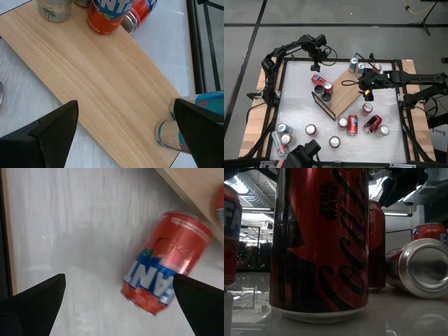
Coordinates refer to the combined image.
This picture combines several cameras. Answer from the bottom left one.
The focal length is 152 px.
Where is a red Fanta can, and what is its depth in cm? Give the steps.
Position in the image: (165, 263)
Edge pixels: (136, 305), (193, 217)
Apparent span = √((193 - 136)² + (305 - 217)²) = 105 px
Actual span ≈ 11.5 cm
Distance from the camera = focal length · actual span / apparent span = 152 · 11.5 / 105 = 16.6 cm
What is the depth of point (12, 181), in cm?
19.1
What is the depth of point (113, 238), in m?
0.217
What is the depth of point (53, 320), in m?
0.089
